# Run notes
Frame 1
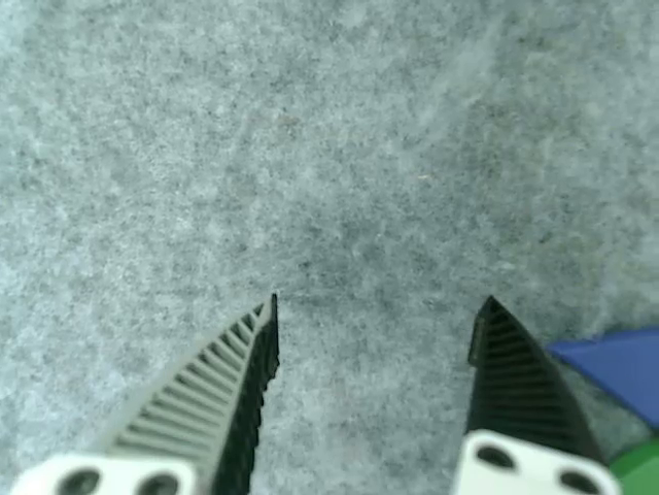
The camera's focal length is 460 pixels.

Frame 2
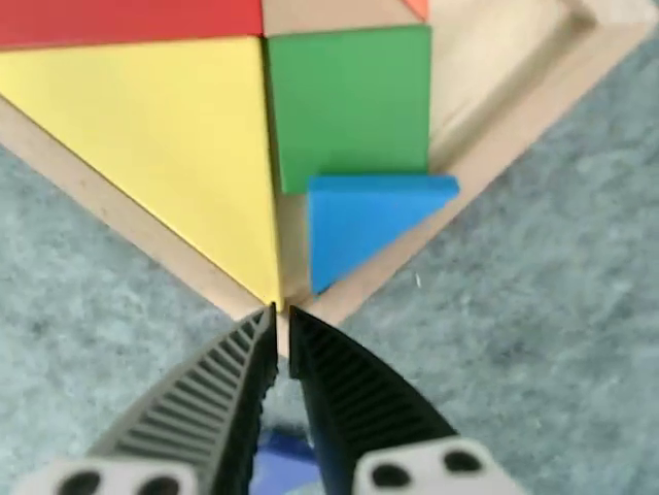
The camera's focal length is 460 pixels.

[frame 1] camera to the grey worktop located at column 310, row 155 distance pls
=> It's 13.6 cm away.
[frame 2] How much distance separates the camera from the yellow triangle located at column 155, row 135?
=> Roughly 11.4 cm.
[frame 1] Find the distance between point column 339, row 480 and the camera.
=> Somewhere near 14.7 cm.
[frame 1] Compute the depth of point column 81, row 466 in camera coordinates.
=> The camera is 7.2 cm from point column 81, row 466.
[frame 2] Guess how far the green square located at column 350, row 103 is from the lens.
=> 10.9 cm from the camera.
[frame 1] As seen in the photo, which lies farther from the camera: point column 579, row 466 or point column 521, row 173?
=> Point column 521, row 173 is farther.
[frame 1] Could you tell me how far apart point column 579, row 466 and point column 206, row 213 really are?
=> 11.0 cm
